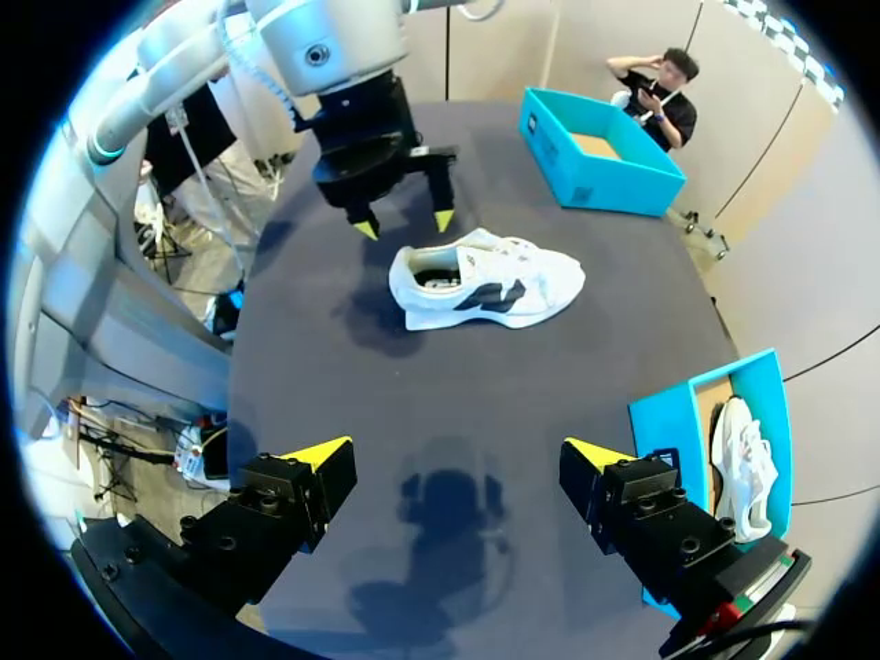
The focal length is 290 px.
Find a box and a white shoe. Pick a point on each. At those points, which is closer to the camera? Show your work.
Box: pixel (688, 411), depth ≈ 25.5 cm
White shoe: pixel (481, 282), depth ≈ 35.0 cm
Depths: 25.5 < 35.0
Closer to the camera: box
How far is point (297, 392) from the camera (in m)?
0.38
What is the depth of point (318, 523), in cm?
7.2
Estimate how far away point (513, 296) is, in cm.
38.1
